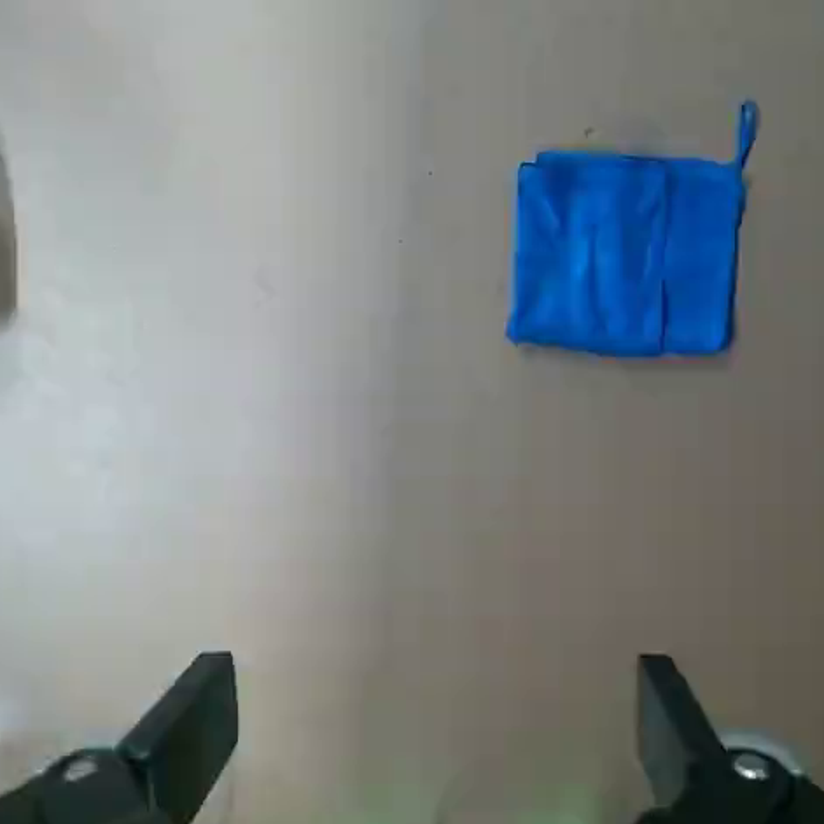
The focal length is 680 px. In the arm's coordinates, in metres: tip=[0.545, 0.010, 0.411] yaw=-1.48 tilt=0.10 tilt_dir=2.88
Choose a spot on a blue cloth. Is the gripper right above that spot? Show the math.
Blue cloth: at (625, 240)
Where the gripper would land: (486, 387)
Error right in the picture ≈ 0.106 m
Error up in the picture ≈ 0.114 m
Picture right, in the arm's axes = (cos(yaw), sin(yaw)) = (cos(-1.48), sin(-1.48)) = (0.091, -0.996)
Picture up, in the arm's axes = (-sin(yaw), cos(yaw)) = (0.996, 0.091)
Move = error right × picture right + error up × picture up = 0.106 × (0.091, -0.996) + 0.114 × (0.996, 0.091) = (0.123, -0.095) m
New position = tip + move = (0.545, 0.010) + (0.123, -0.095) = (0.668, -0.085) m
Length of the move = √(0.123² + (-0.095)²) = 0.155 m
Lined up (within 0.02 m)? 0.155 ≥ 0.02, so no
